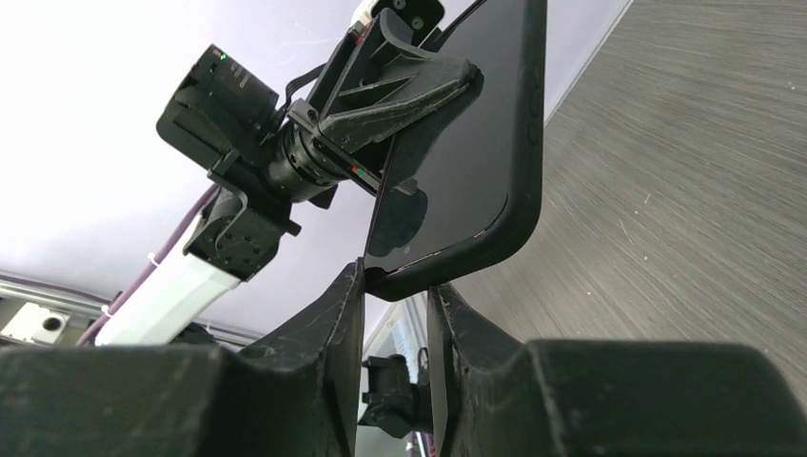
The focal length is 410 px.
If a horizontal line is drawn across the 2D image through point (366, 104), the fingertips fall below it.
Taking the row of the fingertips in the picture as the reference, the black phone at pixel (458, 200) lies above it.
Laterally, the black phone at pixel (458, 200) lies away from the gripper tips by 0.019 m to the right.
